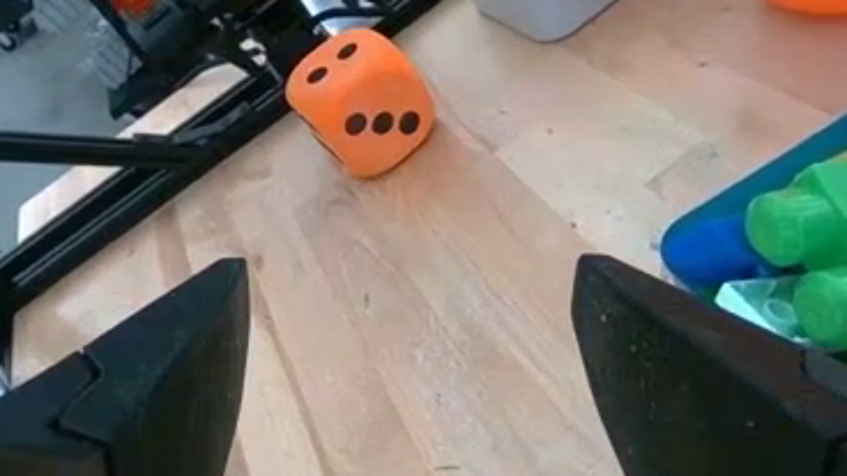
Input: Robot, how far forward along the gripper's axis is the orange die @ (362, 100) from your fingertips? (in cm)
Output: Roughly 39.8 centimetres ahead of the tips.
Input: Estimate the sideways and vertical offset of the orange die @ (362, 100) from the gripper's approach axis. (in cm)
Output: You'd move 0.6 centimetres to the right and 8.6 centimetres down.
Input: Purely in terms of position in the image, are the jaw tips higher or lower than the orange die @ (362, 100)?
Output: The jaw tips are lower in the image.
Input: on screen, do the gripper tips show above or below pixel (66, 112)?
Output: The gripper tips appear below pixel (66, 112) in the image.
